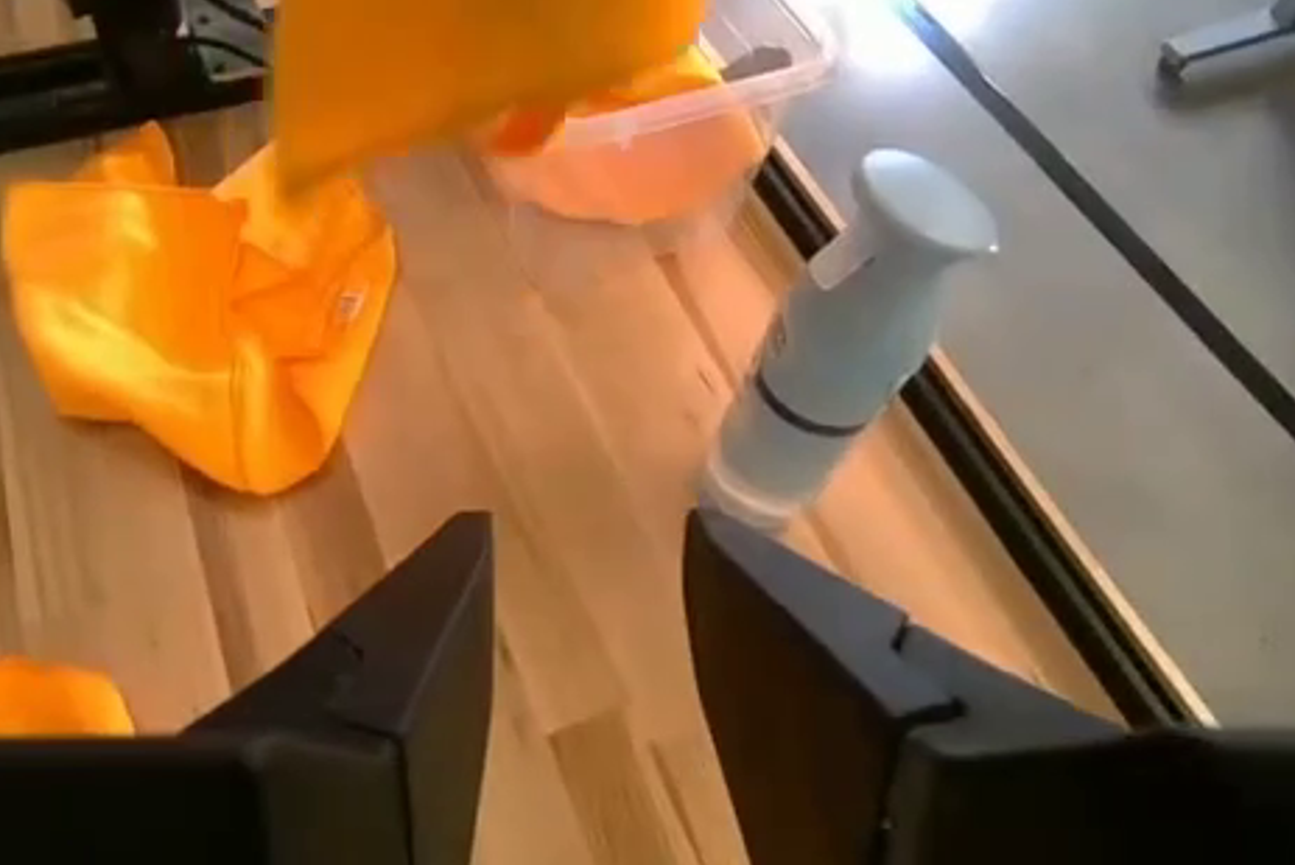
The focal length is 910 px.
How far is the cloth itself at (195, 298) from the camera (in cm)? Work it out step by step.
True size ≈ 23.3 cm
Edges: (5, 230), (365, 359)
Apparent size = sqrt((365 - 5)^2 + (359 - 230)^2) = 382 px
Depth = focal length * true size / apparent size = 910 * 23.3 / 382 = 55.5 cm
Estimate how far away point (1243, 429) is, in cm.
163.0
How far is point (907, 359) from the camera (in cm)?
34.5
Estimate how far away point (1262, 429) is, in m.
1.633
